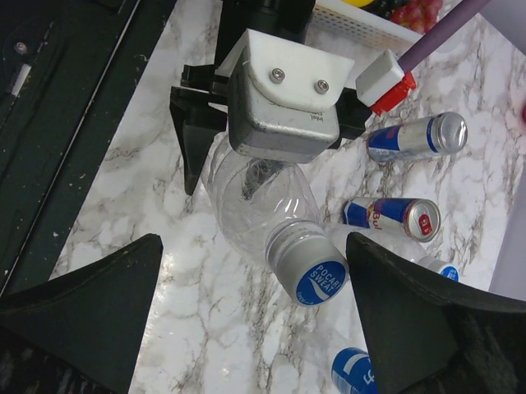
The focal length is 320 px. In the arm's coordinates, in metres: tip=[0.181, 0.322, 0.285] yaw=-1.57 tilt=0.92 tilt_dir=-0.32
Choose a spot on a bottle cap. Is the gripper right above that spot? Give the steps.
Bottle cap: at (311, 270)
Going straight down, the gripper lands at: (238, 236)
Gap right in the picture ≈ 0.017 m
Gap up in the picture ≈ -0.010 m
Picture right, in the arm's axes = (cos(yaw), sin(yaw)) = (cos(-1.57), sin(-1.57)) = (0.001, -1.000)
Picture up, in the arm's axes = (-sin(yaw), cos(yaw)) = (1.000, 0.001)
Move = gap right × picture right + gap up × picture up = 0.017 × (0.001, -1.000) + (-0.010) × (1.000, 0.001) = (-0.010, -0.017) m
New position = tip + move = (0.181, 0.322) + (-0.010, -0.017) = (0.171, 0.305) m
Distance to move = √((-0.010)² + (-0.017)²) = 0.01972 m
Lined up (within 0.02 m)? 0.01972 < 0.02, so yes
